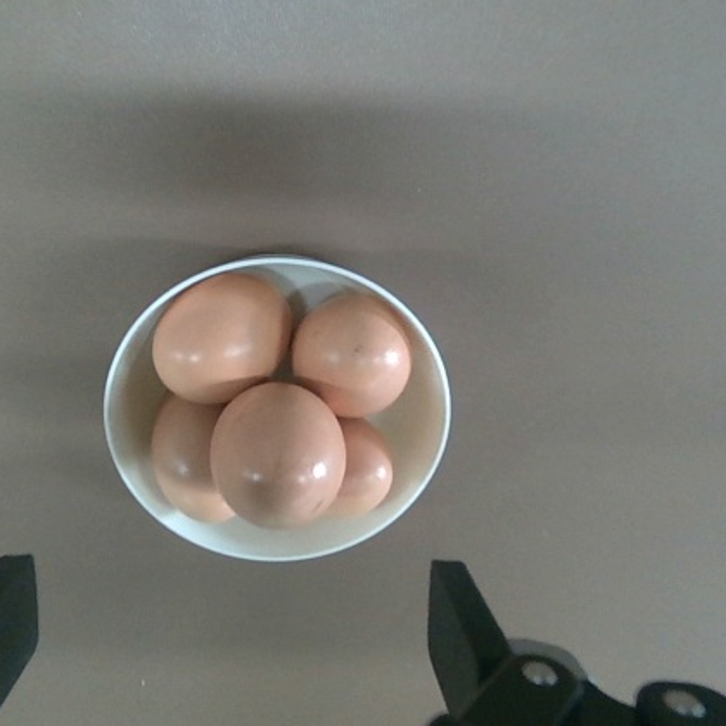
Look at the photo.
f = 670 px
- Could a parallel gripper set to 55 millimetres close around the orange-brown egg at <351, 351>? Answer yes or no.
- yes
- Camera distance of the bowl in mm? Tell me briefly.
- From where the picture was taken, the bowl is about 242 millimetres away.
